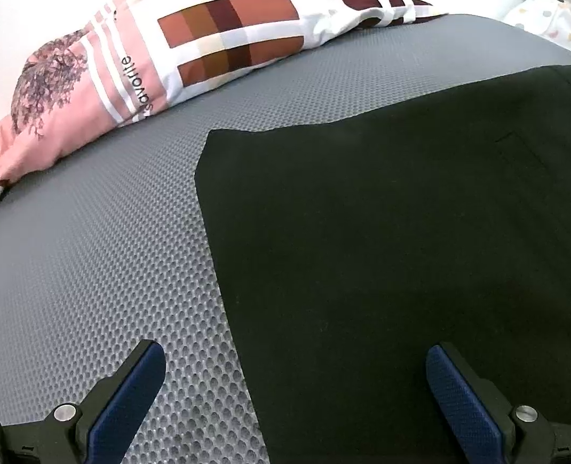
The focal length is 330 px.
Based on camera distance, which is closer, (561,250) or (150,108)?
(561,250)

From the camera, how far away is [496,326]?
0.335 ft

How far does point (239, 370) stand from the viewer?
0.136m

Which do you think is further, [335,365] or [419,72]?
[419,72]

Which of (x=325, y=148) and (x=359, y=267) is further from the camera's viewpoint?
(x=325, y=148)

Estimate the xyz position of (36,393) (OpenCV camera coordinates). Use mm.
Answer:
(-160, 100, 145)

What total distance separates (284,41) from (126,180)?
0.252 m

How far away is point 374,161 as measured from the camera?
0.538 ft

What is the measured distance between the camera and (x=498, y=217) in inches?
5.10

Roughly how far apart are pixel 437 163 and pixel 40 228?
1.150 ft

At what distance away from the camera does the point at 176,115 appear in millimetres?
344

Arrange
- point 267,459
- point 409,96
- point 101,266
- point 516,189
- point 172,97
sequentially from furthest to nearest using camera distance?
1. point 172,97
2. point 409,96
3. point 101,266
4. point 516,189
5. point 267,459

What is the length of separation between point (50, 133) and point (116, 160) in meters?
0.118

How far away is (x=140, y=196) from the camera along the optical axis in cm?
25.1

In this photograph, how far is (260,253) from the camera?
0.481ft

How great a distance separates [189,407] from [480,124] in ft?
0.707

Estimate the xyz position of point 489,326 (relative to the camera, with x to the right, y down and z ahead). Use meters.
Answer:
(0.077, 0.035, 0.103)

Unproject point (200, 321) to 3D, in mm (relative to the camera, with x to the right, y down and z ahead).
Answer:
(-43, 45, 158)

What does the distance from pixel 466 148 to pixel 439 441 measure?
14.4 cm

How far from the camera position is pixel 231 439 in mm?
116

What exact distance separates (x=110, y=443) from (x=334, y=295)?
0.097m

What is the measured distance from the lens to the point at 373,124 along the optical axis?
7.20 inches

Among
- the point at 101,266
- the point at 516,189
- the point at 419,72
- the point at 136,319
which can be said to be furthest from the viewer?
the point at 419,72
